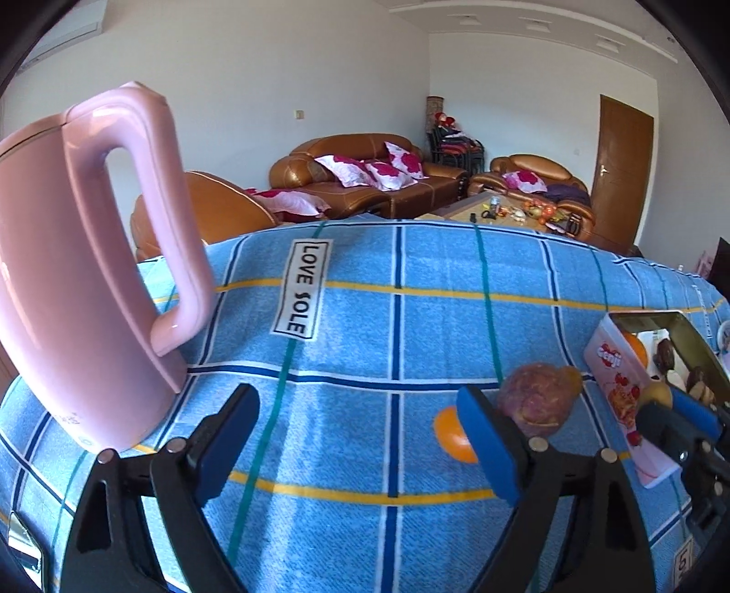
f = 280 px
Which sits in front relative to the camera, the surface at <273, 411> or the surface at <167, 161>?
(a) the surface at <167, 161>
(b) the surface at <273, 411>
(a) the surface at <167, 161>
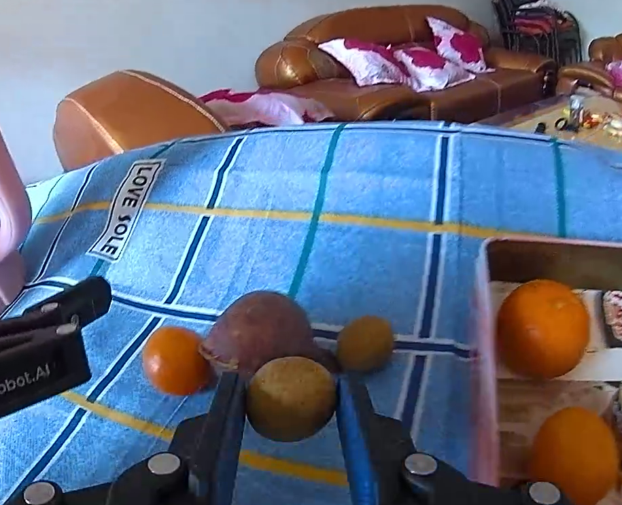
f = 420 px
Which sits in front relative to the camera, the surface at <428, 150> or the surface at <463, 51>?
(a) the surface at <428, 150>
(b) the surface at <463, 51>
(a) the surface at <428, 150>
